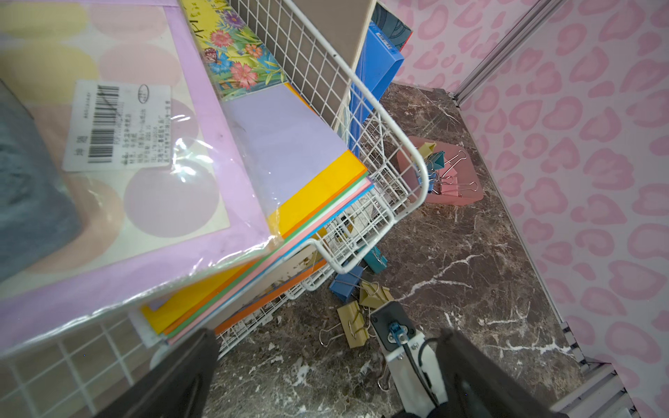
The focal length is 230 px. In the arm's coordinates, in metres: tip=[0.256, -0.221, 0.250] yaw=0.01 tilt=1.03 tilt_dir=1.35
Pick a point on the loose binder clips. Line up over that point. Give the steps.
Loose binder clips: at (353, 326)
Spot straight below the gripper: (257, 346)
Offset right in the image ≈ 0.124 m
Offset up in the image ≈ 0.024 m
Image right, in the arm's axes = (cos(yaw), sin(yaw)) = (cos(0.01), sin(0.01)) = (1.000, 0.010)
Image up, in the arm's axes = (-sin(yaw), cos(yaw)) = (-0.010, 1.000)
Move = offset right × image right + offset up × image up = 0.124 × (1.000, 0.010) + 0.024 × (-0.010, 1.000) = (0.124, 0.025) m
Target = tip + move = (0.256, -0.221) + (0.124, 0.025) = (0.380, -0.196) m
Distance to move = √(0.124² + 0.025²) = 0.126 m
Lined up to begin with (within 0.02 m)? 0.126 ≥ 0.02, so no
